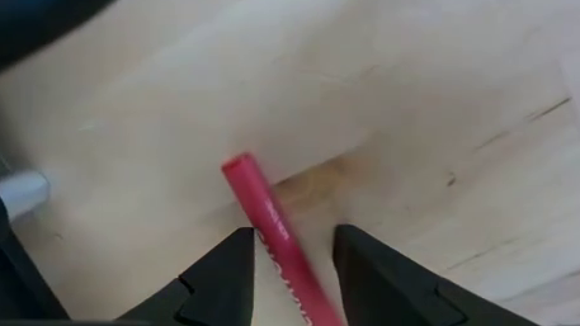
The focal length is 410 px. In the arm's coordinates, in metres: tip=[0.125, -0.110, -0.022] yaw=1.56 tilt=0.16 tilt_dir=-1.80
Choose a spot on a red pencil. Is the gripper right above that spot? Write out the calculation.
Red pencil: pixel (282, 258)
Where the gripper would land: (299, 247)
Offset right in the picture ≈ -0.004 m
Offset up in the picture ≈ 0.001 m
Picture right, in the arm's axes = (cos(yaw), sin(yaw)) = (cos(1.56), sin(1.56)) = (0.011, 1.000)
Picture up, in the arm's axes = (-sin(yaw), cos(yaw)) = (-1.000, 0.011)
Move = offset right · picture right + offset up · picture up = -0.004 · (0.011, 1.000) + 0.001 · (-1.000, 0.011) = (-0.001, -0.004) m
Goal = tip + move = (0.125, -0.110) + (-0.001, -0.004) = (0.124, -0.114) m
Length of the move = √((-0.001)² + (-0.004)²) = 0.004 m
Lined up (within 0.02 m)? 0.004 < 0.02, so yes
